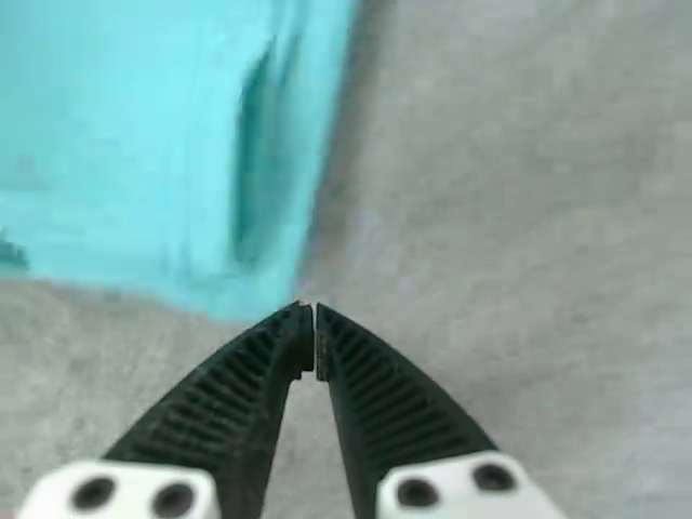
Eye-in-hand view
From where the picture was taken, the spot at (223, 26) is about 16cm away.
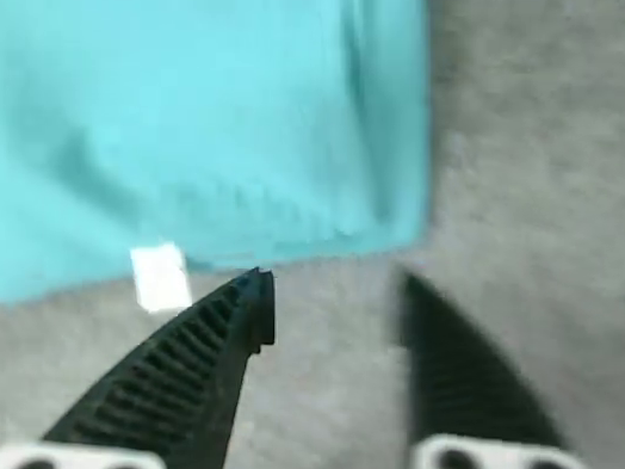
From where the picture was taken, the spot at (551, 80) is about 16cm away.
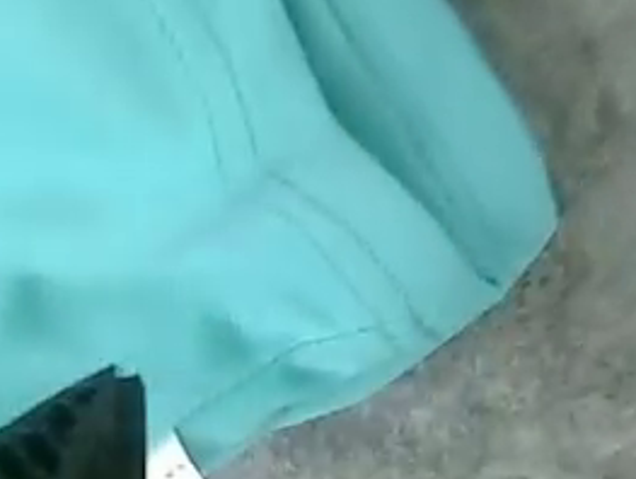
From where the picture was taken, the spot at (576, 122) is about 19cm away.
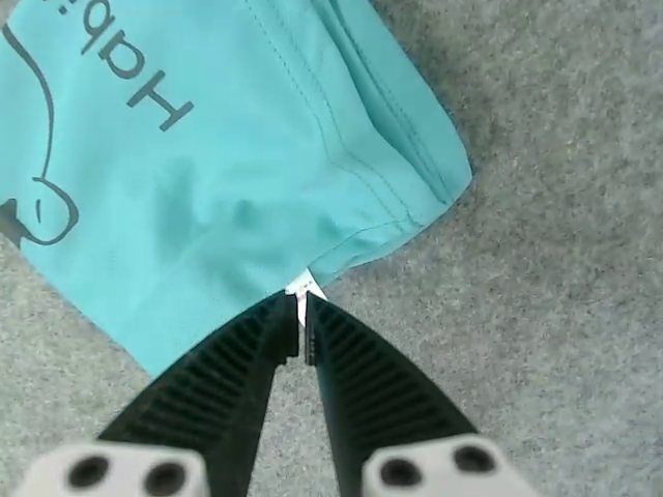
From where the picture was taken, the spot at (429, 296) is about 21cm away.
